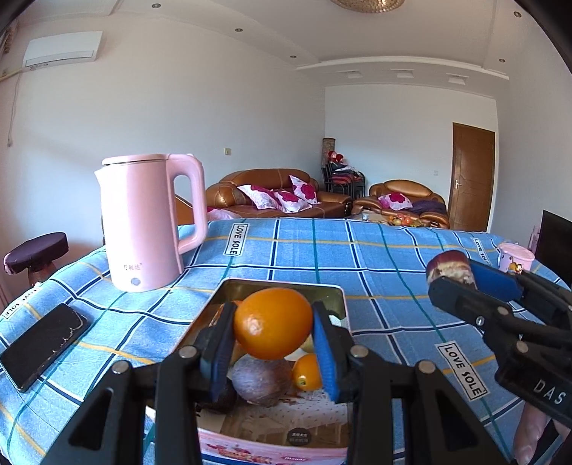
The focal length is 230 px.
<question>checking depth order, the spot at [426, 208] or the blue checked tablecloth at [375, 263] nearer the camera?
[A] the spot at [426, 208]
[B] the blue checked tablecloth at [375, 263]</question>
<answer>B</answer>
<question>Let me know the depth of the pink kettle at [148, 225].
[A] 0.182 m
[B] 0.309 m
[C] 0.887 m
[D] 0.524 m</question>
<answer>B</answer>
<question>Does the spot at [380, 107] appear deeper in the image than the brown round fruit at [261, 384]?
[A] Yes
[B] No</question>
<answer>A</answer>
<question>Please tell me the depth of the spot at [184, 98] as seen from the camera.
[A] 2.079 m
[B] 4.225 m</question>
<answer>A</answer>
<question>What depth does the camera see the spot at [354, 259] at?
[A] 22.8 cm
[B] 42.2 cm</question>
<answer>B</answer>
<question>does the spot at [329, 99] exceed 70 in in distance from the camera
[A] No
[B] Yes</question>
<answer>B</answer>
